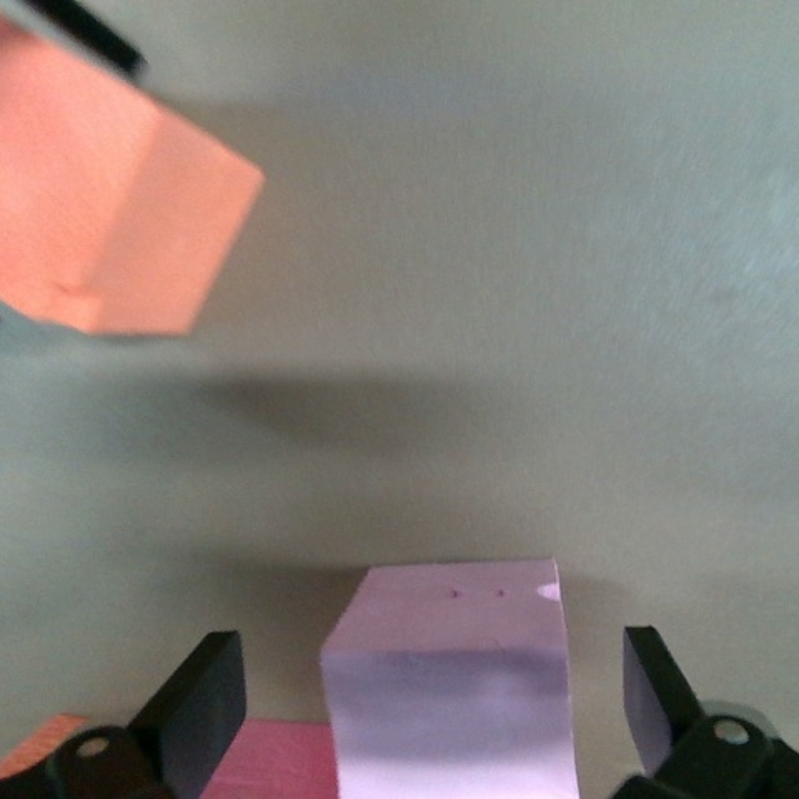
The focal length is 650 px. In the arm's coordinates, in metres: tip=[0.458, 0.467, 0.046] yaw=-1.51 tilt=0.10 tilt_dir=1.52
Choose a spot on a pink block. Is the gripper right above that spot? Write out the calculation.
Pink block: pixel (448, 683)
Where the gripper would land: (435, 636)
Error right in the picture ≈ 0.006 m
Error up in the picture ≈ -0.004 m
Picture right, in the arm's axes = (cos(yaw), sin(yaw)) = (cos(-1.51), sin(-1.51)) = (0.061, -0.998)
Picture up, in the arm's axes = (-sin(yaw), cos(yaw)) = (0.998, 0.061)
Move = error right * picture right + error up * picture up = 0.006 * (0.061, -0.998) + (-0.004) * (0.998, 0.061) = (-0.004, -0.006) m
New position = tip + move = (0.458, 0.467) + (-0.004, -0.006) = (0.454, 0.461) m
Distance to move = sqrt((-0.004)^2 + (-0.006)^2) = 0.007 m
Lined up (within 0.02 m)? 0.007 < 0.02, so yes
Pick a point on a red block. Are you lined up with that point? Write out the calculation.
Red block: pixel (285, 758)
Where the gripper would land: (435, 636)
Error right in the picture ≈ -0.056 m
Error up in the picture ≈ -0.059 m
Picture right, in the arm's axes = (cos(yaw), sin(yaw)) = (cos(-1.51), sin(-1.51)) = (0.061, -0.998)
Picture up, in the arm's axes = (-sin(yaw), cos(yaw)) = (0.998, 0.061)
Move = error right * picture right + error up * picture up = -0.056 * (0.061, -0.998) + (-0.059) * (0.998, 0.061) = (-0.062, 0.052) m
New position = tip + move = (0.458, 0.467) + (-0.062, 0.052) = (0.396, 0.519) m
Distance to move = sqrt((-0.062)^2 + 0.052^2) = 0.081 m
Lined up (within 0.02 m)? 0.081 >= 0.02, so no
